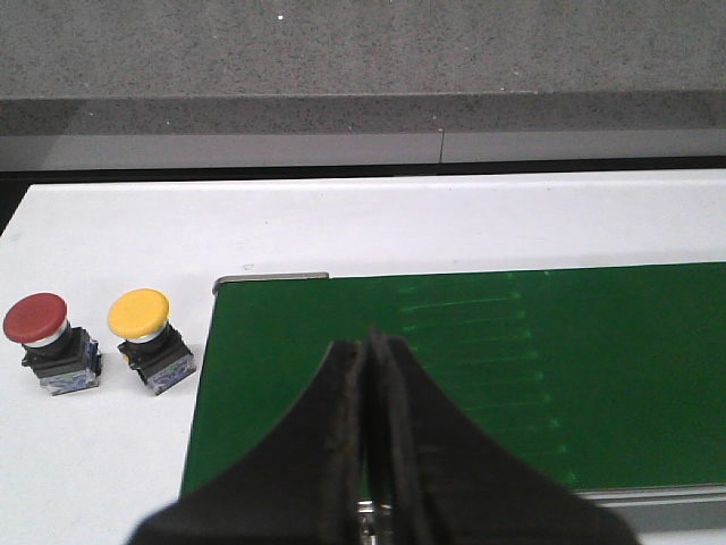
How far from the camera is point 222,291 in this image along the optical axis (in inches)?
14.89

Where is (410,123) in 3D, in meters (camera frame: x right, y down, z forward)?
(0.043, -0.115, 0.516)

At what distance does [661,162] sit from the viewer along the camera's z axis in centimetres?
56.8

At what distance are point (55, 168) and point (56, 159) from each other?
0.046ft

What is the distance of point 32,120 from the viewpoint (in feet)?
1.68

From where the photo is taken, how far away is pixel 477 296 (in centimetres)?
37.2

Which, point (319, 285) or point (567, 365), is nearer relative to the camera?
point (567, 365)

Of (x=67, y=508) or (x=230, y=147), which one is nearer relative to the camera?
(x=67, y=508)

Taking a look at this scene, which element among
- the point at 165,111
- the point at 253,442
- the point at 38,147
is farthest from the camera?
the point at 38,147

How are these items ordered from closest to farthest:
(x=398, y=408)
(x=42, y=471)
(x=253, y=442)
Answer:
(x=398, y=408) < (x=253, y=442) < (x=42, y=471)

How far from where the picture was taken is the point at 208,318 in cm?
44.8

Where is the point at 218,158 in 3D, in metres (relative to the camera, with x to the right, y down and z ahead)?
(-0.145, -0.088, 0.553)

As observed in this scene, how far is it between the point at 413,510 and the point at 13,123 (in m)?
0.57

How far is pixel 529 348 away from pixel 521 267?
0.14 metres

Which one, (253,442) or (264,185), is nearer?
(253,442)

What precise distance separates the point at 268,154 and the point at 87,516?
1.105ft

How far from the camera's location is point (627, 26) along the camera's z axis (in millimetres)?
570

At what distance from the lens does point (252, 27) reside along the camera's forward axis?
1.898 feet

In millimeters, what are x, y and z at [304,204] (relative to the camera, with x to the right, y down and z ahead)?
(-57, -41, 536)

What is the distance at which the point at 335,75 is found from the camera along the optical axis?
514 mm

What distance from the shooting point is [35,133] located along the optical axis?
524 mm

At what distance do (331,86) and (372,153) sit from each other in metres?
0.08

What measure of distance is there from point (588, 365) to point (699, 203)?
288mm
